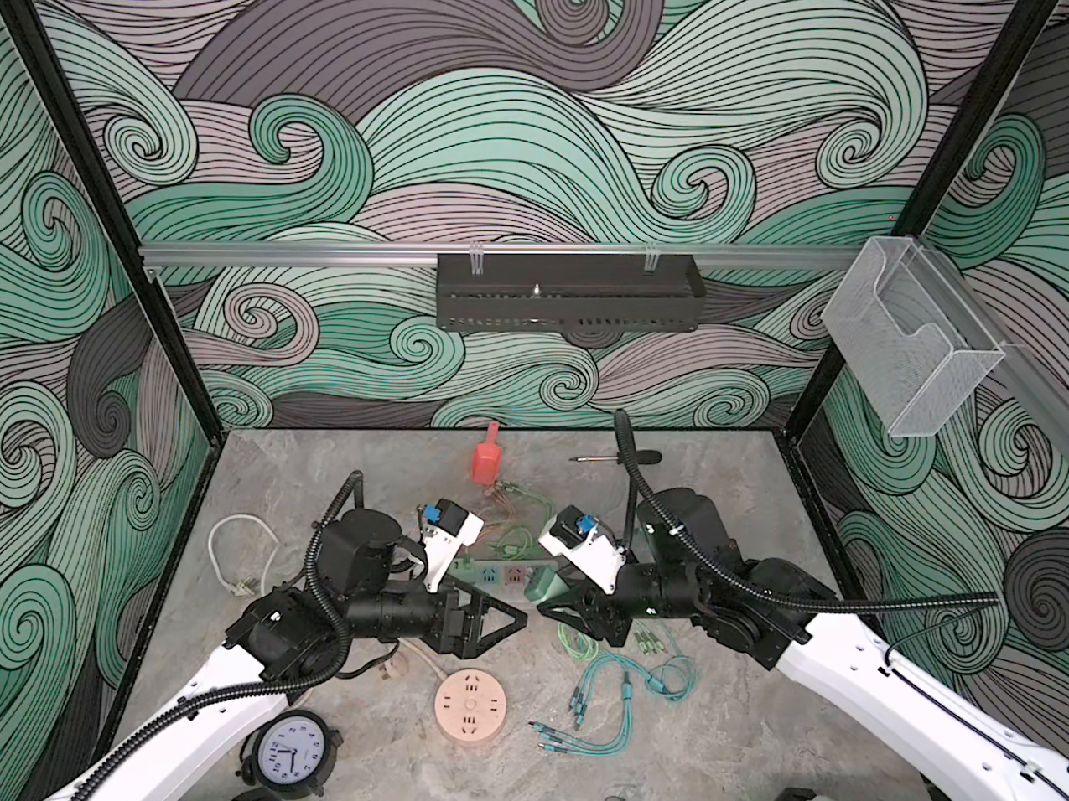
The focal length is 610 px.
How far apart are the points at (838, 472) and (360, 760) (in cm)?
97.5
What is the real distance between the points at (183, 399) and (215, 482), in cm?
17.0
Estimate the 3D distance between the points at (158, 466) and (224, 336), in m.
0.261
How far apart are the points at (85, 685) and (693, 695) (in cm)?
87.9
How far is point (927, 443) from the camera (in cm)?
92.0
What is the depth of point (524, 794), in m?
0.809
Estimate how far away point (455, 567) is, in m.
0.946
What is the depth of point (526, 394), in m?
1.219
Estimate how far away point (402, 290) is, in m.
1.028
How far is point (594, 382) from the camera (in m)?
1.201
